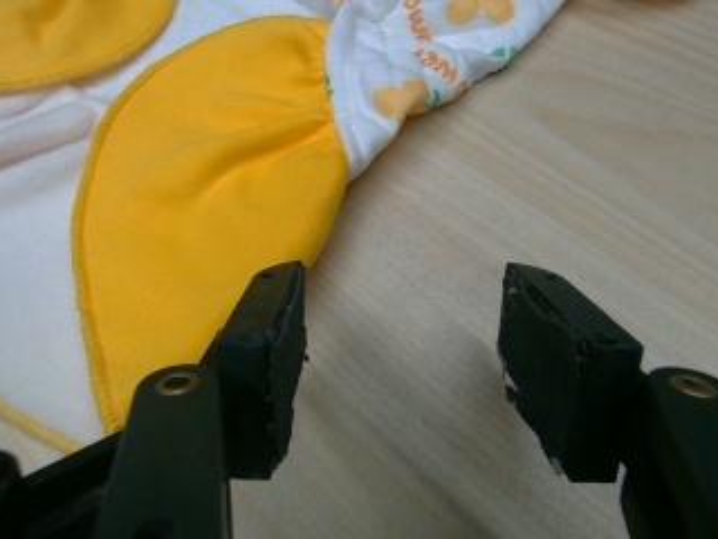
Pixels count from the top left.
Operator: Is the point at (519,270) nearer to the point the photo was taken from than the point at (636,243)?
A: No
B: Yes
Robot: B
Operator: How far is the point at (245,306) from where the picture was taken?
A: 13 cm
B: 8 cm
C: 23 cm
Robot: B
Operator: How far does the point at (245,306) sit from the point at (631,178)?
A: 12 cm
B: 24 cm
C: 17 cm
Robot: A
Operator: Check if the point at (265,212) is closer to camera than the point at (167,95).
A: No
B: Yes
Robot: B
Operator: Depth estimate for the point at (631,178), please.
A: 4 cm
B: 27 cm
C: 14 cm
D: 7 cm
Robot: C
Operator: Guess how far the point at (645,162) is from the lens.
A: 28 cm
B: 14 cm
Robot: B
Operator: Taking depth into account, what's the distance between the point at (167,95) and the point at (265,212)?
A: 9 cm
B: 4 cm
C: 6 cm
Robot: C
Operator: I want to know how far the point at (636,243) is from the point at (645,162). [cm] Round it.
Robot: 3 cm.
